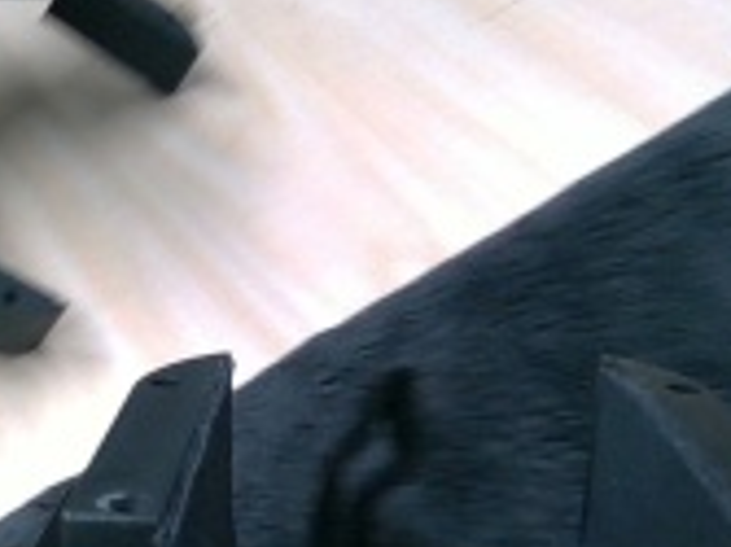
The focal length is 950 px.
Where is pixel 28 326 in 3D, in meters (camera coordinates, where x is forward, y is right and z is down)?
(0.201, -0.072, 0.011)

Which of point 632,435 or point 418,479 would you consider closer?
point 632,435

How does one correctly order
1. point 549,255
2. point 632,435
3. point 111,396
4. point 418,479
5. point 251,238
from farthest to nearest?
point 251,238 > point 111,396 > point 549,255 > point 418,479 > point 632,435

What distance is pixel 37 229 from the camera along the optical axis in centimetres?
24.9

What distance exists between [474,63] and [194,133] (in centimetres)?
7.8

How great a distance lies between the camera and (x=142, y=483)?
0.241 ft

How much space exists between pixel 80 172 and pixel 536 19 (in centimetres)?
13.2

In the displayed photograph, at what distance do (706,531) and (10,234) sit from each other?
21.5 centimetres

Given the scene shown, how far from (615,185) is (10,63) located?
8.13 inches

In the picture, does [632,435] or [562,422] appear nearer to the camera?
[632,435]

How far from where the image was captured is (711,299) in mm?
177

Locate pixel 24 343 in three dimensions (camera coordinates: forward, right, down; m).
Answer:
(0.207, -0.076, 0.016)

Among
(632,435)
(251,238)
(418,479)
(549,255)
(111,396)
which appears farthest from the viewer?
(251,238)

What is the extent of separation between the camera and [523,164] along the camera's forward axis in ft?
0.762

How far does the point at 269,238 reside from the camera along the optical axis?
0.230m

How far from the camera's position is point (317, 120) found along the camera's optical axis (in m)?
0.258

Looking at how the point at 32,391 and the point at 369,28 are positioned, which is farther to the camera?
the point at 369,28

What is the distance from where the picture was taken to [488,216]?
0.223 m

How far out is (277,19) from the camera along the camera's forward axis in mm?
294

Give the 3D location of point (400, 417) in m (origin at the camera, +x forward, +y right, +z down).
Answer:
(0.167, 0.006, 0.026)

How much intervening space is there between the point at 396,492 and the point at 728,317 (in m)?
0.069

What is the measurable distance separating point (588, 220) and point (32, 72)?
0.195 metres

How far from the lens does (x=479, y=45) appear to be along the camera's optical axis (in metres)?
0.266
